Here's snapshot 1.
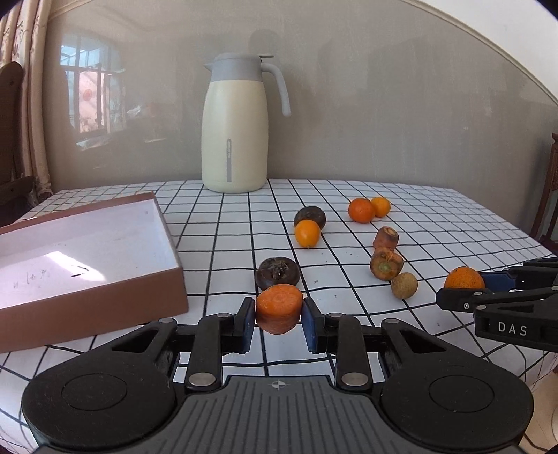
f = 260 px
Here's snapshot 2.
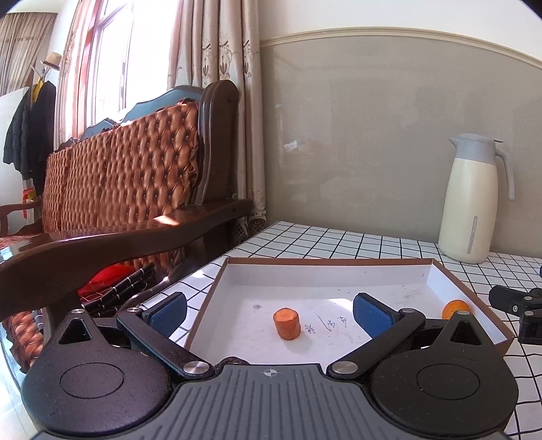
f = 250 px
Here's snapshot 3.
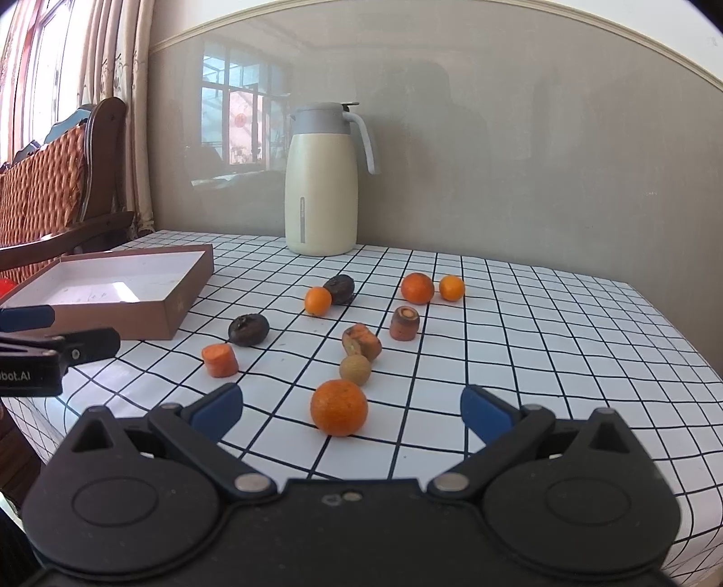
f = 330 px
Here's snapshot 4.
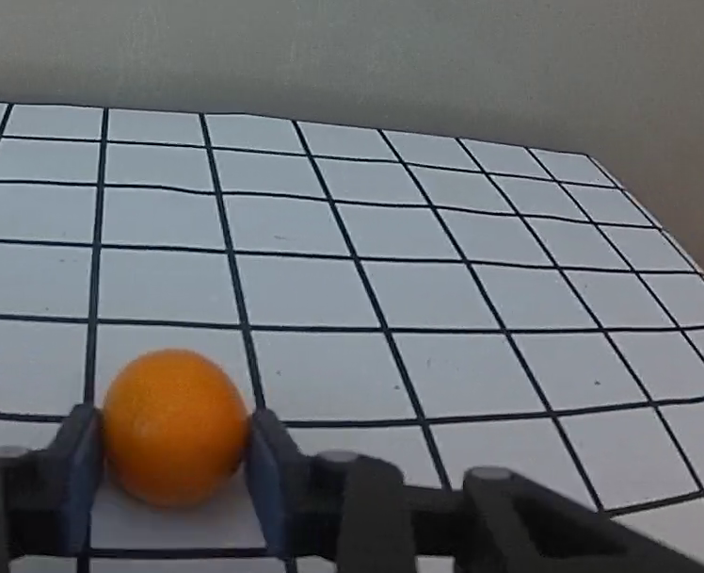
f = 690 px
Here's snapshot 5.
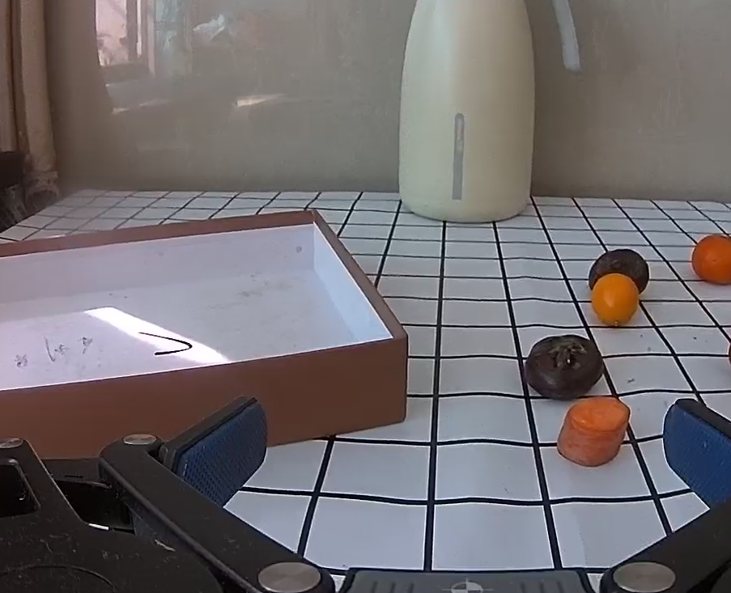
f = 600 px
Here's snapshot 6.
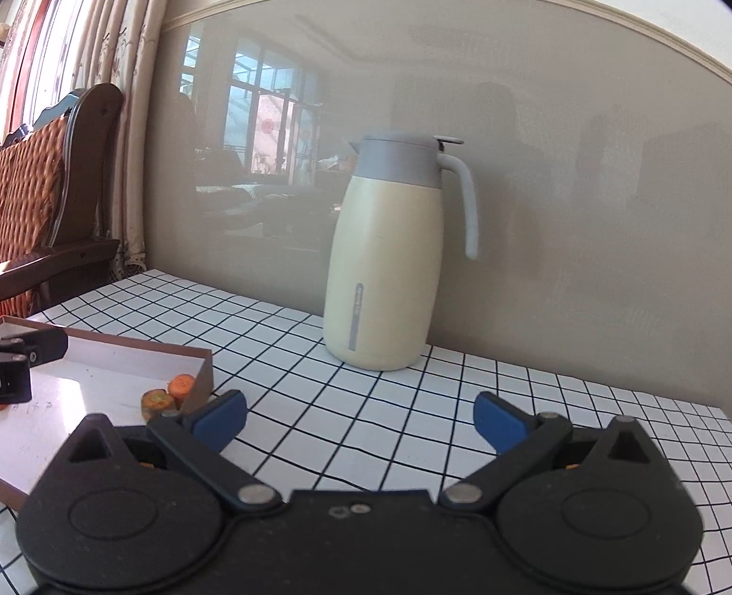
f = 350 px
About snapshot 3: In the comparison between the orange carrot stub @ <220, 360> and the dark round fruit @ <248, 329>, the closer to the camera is the orange carrot stub.
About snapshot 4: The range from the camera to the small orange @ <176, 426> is 0.130m.
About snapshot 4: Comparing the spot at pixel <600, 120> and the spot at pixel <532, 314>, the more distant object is the spot at pixel <600, 120>.
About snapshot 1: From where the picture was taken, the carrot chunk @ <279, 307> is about 0.130m away.
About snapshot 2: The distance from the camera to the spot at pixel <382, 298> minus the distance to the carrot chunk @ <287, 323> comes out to 0.077m.
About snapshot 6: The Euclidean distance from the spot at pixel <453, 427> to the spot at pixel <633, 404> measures 0.302m.
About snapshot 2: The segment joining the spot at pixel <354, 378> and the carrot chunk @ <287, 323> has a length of 0.209m.
